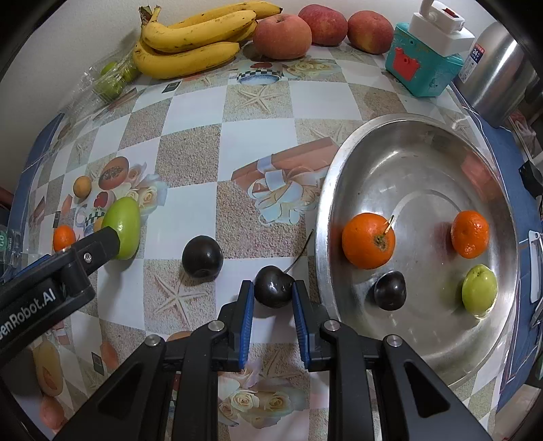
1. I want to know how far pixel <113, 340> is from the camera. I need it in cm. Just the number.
13.7
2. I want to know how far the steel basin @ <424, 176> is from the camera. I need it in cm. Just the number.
14.7
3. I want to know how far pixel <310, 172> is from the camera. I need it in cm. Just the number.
15.6
